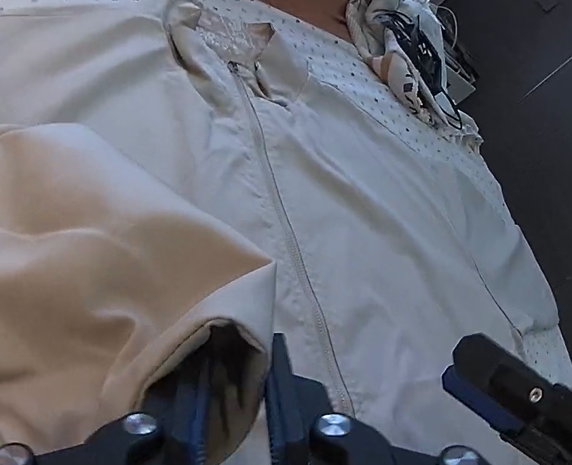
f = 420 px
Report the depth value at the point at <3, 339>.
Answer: 11.6 cm.
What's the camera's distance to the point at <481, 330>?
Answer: 41.6 cm.
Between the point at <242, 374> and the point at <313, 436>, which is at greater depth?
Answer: The point at <242, 374>.
